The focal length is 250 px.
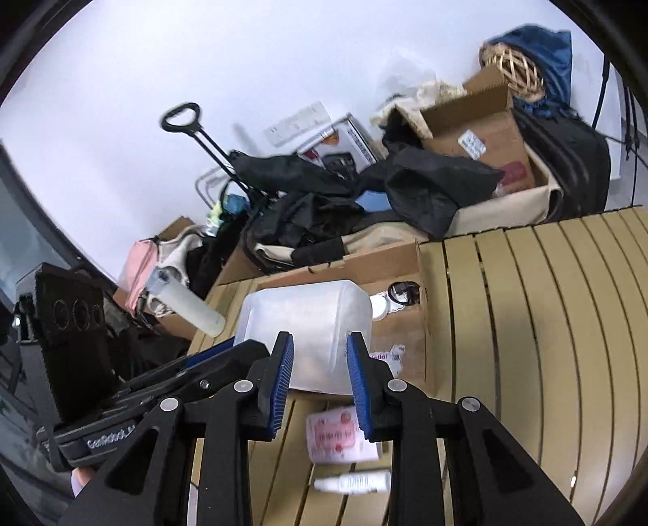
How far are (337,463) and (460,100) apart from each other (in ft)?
1.958

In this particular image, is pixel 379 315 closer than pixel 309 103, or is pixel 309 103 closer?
pixel 379 315

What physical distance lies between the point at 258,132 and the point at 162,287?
26.76 inches

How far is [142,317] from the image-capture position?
106.3 cm

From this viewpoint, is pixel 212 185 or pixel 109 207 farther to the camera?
pixel 109 207

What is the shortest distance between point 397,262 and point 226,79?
87.3cm

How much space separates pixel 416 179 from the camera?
36.4 cm

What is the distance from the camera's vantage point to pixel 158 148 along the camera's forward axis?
2.944ft

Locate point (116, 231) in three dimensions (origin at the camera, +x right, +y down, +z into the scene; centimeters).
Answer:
(-153.5, -32.6, 140.0)

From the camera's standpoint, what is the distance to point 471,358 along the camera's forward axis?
256mm

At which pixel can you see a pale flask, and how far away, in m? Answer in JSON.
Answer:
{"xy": [184, 302], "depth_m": 0.489}

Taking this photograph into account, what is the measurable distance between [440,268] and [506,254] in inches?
4.52

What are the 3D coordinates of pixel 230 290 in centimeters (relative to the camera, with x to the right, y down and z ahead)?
(-24.6, 4.4, 66.0)

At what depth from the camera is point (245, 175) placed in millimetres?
709

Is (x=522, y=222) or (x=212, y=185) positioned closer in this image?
(x=522, y=222)

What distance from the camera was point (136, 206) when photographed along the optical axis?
120.2cm

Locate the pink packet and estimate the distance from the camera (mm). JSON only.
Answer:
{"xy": [338, 439], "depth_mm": 251}

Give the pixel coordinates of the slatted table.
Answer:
[547, 324]

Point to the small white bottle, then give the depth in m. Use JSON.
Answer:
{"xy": [352, 482], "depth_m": 0.207}

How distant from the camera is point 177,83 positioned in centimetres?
65.1

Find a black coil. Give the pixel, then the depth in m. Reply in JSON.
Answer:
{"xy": [401, 291], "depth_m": 0.355}

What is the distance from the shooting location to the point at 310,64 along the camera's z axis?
0.586m
